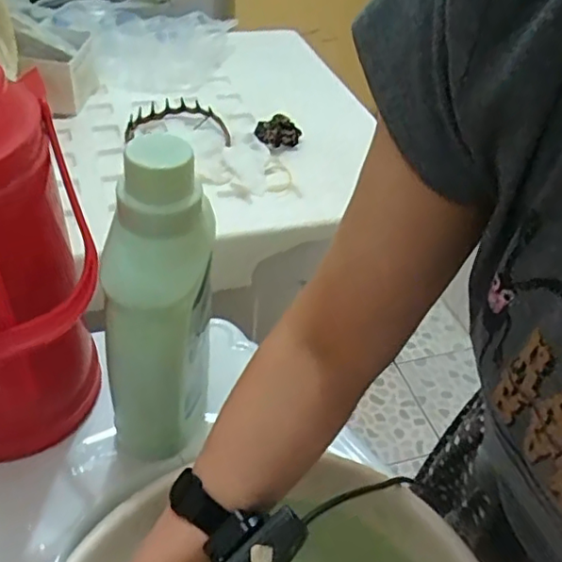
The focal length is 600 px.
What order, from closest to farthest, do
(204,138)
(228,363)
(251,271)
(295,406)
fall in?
1. (295,406)
2. (228,363)
3. (251,271)
4. (204,138)

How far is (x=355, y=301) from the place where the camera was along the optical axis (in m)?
0.36

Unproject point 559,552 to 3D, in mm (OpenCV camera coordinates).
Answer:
(151, 147, 327)

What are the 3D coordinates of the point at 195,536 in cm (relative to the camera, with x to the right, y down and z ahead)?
(-5.5, 16.6, 38.5)

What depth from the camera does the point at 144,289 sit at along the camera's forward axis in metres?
0.42

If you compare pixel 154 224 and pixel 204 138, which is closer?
pixel 154 224

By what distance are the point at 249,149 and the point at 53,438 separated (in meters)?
0.50

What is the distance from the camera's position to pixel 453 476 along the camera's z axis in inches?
21.25

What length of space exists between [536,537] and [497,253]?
187mm

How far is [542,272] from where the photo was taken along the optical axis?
0.859ft

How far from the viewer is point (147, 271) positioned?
0.41m

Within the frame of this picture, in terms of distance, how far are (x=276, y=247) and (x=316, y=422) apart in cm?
39.7

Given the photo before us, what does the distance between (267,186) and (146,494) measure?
1.524ft

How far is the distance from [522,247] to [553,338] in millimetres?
42

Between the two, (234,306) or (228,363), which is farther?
(234,306)

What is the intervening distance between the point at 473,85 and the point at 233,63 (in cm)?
94.1

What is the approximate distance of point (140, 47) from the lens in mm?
1069

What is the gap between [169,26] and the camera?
1.13 meters

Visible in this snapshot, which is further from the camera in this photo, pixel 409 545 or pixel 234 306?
pixel 234 306

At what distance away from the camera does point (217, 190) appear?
2.618ft

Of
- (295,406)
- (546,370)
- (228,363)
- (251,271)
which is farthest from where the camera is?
(251,271)

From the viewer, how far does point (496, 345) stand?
303mm

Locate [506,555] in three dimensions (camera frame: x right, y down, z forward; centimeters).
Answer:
(16.2, 19.7, 42.9)
